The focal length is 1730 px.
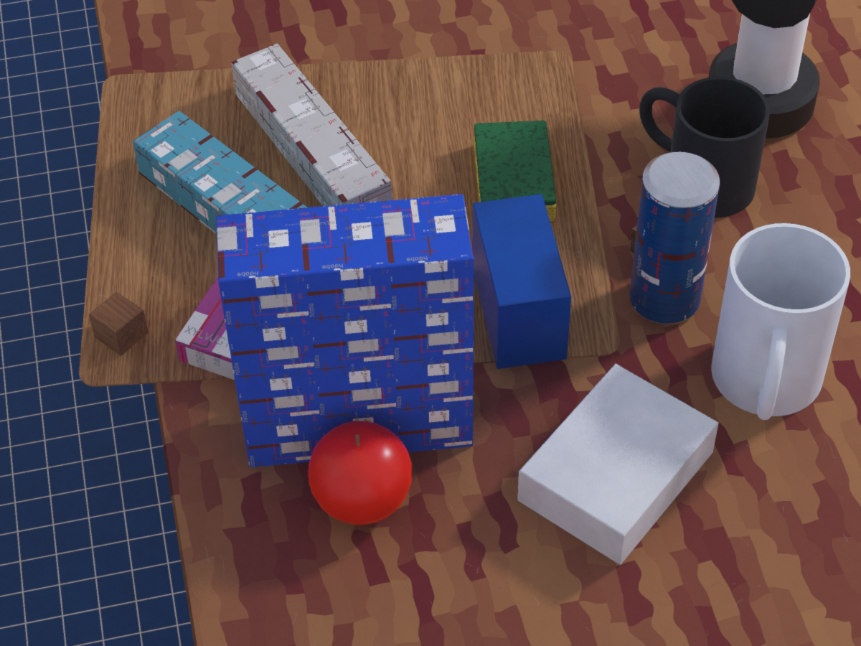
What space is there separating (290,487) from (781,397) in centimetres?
34.8

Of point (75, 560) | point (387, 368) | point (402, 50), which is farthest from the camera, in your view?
point (75, 560)

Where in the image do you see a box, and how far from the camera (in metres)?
(617, 463), 1.162 metres

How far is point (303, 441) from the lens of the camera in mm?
1191

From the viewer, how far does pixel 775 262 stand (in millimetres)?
1219

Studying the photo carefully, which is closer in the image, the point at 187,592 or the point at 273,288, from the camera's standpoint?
the point at 273,288

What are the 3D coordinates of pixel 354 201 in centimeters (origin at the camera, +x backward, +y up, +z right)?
(-132.3, 9.3, -5.8)

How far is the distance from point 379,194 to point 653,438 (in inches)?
11.99

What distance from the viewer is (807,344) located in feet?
3.838

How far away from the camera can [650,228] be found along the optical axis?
121.3 cm

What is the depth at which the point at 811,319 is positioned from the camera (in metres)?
1.150

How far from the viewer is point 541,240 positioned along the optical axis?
1.241m

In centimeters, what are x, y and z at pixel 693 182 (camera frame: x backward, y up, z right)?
(-119.2, 9.6, 18.1)

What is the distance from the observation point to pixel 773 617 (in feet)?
3.700

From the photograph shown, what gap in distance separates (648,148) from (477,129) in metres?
0.141

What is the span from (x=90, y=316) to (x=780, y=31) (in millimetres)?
568

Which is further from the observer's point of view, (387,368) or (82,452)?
(82,452)

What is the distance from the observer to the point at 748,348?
1.185 m
